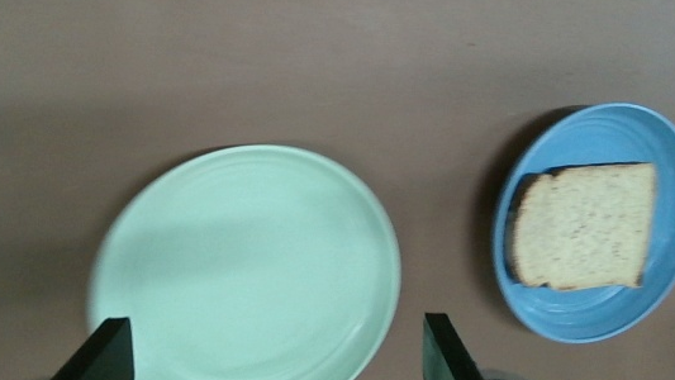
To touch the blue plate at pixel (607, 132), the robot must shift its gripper ten inches right, two inches up and nine inches forward.
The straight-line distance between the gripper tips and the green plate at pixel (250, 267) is seven inches.
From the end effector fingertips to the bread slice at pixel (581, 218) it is twelve inches.
